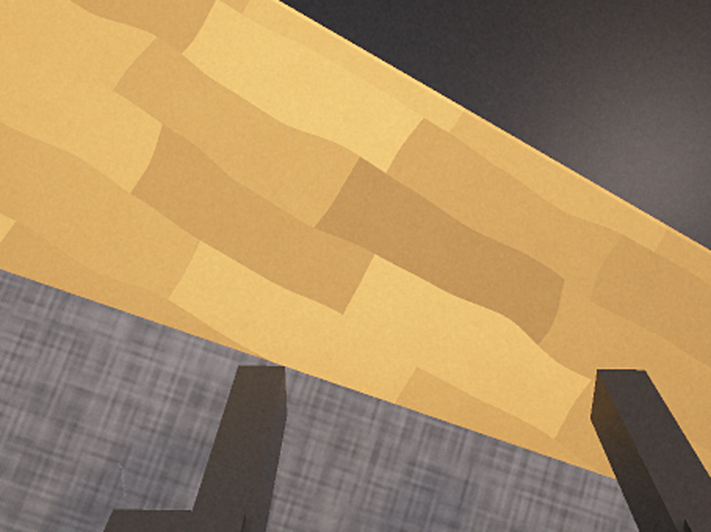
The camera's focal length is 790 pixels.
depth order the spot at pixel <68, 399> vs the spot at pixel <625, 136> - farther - the spot at pixel <625, 136>
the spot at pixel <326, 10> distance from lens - 39.3 in
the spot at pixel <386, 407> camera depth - 6.8 in
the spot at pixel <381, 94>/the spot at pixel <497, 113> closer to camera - the spot at pixel <381, 94>
